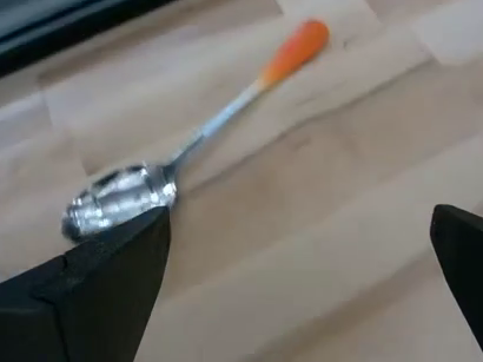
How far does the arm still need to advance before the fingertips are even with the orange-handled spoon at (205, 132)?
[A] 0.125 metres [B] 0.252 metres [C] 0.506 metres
[A]

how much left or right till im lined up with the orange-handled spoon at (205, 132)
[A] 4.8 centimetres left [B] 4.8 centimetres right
[A]

